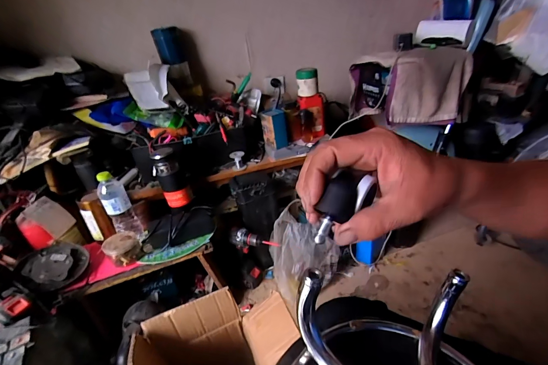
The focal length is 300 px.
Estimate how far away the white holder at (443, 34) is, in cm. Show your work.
Endpoints: (415, 32), (468, 32)
True size ≈ 19.5 cm
Size in pixels = 468 − 415 = 53 px
Depth = focal length × true size ÷ size in pixels = 300 × 19.5 ÷ 53 = 110.4 cm
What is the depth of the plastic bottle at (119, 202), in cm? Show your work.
Endpoints: (103, 171), (140, 242)
True size ≈ 22.5 cm
Size in pixels = √((140 − 103)² + (242 − 171)²) = 80 px
Depth = focal length × true size ÷ size in pixels = 300 × 22.5 ÷ 80 = 84.4 cm
